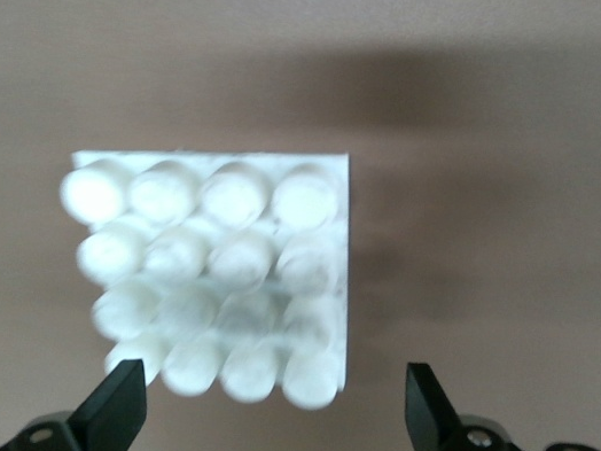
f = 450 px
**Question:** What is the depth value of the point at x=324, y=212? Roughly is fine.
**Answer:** It's 186 millimeters away.

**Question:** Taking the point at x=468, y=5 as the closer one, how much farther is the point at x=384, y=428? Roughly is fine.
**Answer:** Looks like 92 millimeters.

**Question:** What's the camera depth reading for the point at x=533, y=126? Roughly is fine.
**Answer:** It's about 173 millimeters away.

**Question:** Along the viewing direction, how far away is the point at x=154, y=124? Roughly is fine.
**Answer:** Its depth is about 203 millimeters.

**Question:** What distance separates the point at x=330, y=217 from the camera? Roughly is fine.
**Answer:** 186 millimeters.

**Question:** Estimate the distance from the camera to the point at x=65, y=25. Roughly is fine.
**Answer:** Somewhere near 190 millimeters.

